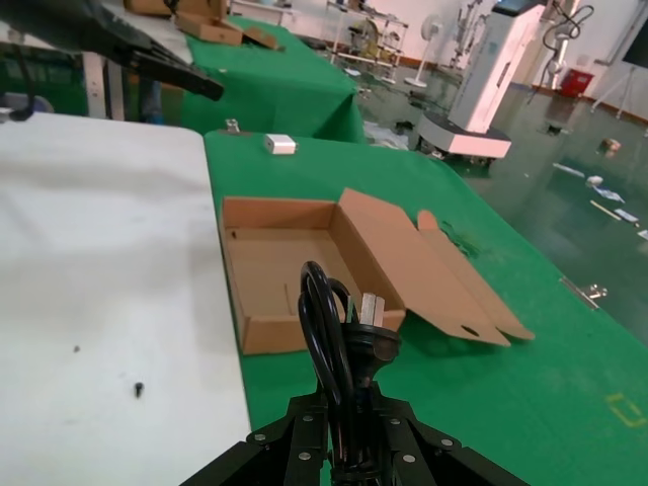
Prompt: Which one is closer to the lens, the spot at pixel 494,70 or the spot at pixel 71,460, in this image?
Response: the spot at pixel 71,460

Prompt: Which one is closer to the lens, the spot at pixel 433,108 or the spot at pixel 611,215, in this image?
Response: the spot at pixel 611,215

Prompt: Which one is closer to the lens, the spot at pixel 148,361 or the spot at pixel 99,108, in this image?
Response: the spot at pixel 148,361

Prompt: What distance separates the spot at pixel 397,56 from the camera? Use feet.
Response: ~18.9 ft

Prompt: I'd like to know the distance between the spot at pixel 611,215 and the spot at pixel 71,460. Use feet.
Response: ~13.3 ft

